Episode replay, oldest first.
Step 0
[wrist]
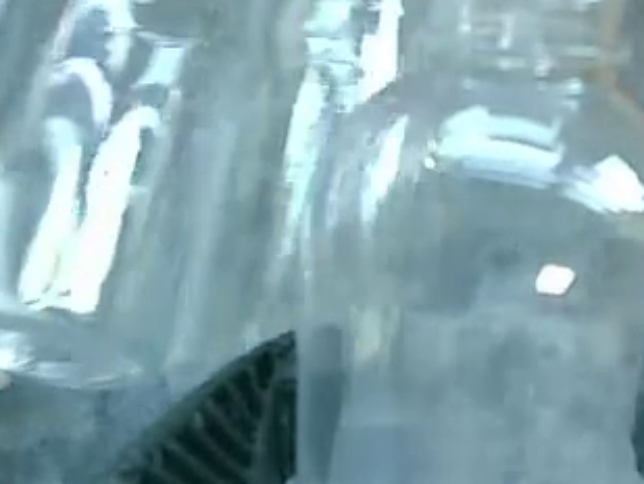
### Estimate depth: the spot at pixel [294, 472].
11.9 cm

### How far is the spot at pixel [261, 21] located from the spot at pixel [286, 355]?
10.7 cm

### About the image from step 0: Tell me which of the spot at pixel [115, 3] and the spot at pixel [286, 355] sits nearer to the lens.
the spot at pixel [286, 355]

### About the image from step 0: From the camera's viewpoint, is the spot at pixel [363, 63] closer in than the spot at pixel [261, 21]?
yes

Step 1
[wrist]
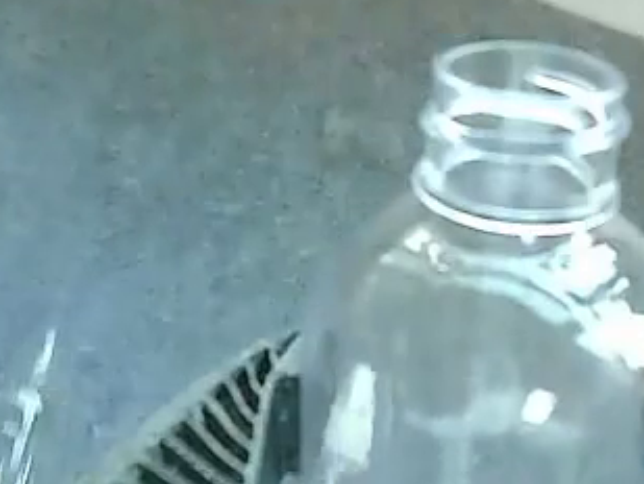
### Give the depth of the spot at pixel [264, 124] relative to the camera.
43.6 cm

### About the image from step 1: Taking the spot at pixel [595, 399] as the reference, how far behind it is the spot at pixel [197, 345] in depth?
28.6 cm

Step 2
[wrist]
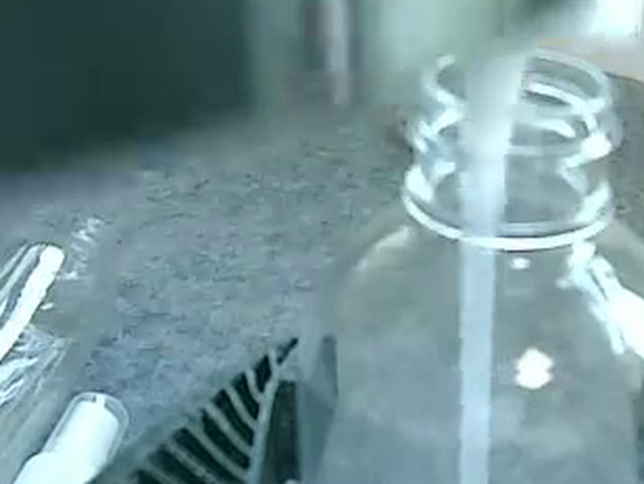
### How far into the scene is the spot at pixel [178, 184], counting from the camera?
39.3 cm

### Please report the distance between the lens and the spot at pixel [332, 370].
11.1 cm

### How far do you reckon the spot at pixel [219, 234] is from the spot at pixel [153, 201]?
3.7 cm

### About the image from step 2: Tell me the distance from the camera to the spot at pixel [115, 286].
34.2 cm

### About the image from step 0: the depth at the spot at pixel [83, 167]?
17.3 cm

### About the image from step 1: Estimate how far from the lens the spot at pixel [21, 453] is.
37.5 cm

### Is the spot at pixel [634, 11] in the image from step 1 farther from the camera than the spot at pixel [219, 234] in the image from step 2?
yes

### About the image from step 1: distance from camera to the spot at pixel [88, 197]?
42.5 cm

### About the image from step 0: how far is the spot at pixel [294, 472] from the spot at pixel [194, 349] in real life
7.1 cm

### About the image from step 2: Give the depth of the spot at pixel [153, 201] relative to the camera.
38.4 cm

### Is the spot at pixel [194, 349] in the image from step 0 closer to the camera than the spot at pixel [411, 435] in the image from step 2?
no

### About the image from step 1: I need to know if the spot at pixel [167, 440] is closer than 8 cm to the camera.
no

